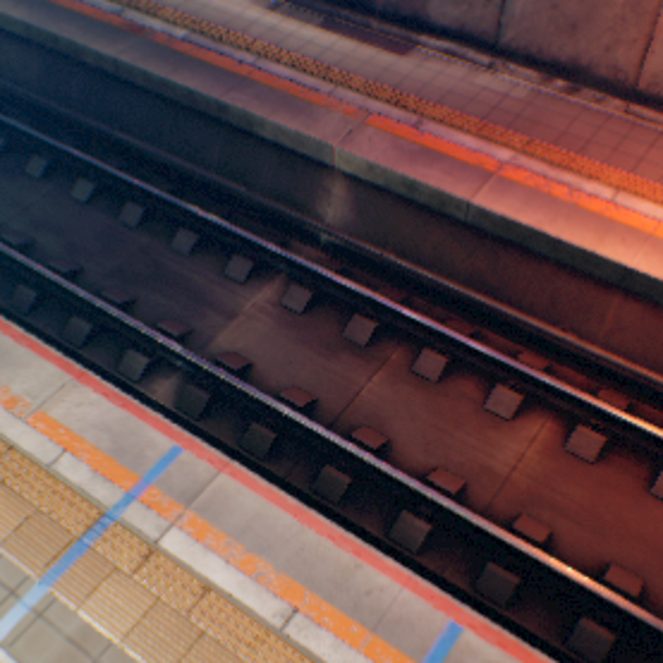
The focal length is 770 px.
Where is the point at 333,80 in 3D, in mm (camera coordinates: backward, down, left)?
(-11370, -3464, -19)

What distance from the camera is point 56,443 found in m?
7.28

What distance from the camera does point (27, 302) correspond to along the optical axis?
10.2 meters

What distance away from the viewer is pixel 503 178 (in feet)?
32.3

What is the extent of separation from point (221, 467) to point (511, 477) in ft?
10.7

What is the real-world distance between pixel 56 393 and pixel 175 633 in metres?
2.93

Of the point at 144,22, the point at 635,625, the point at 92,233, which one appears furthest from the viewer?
the point at 144,22

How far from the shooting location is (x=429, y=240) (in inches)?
401

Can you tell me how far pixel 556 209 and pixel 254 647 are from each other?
20.5 feet

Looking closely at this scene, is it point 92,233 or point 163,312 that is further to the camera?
point 92,233

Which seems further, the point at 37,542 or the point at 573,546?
the point at 573,546

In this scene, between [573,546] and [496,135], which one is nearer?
[573,546]

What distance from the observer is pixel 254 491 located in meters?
6.88

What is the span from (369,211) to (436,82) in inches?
87.1

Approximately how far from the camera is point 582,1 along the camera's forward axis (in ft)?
33.5

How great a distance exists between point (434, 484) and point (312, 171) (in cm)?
492

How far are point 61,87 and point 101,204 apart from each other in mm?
2714

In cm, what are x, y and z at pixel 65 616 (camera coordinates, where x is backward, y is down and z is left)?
(-610, 239, 222)

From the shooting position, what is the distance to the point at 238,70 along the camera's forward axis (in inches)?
459

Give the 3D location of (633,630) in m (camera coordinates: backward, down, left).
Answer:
(-6.99, 2.85, -2.85)

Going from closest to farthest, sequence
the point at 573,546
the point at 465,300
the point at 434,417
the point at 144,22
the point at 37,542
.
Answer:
the point at 37,542, the point at 573,546, the point at 434,417, the point at 465,300, the point at 144,22

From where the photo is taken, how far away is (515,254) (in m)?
9.63

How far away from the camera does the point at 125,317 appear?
9585 millimetres
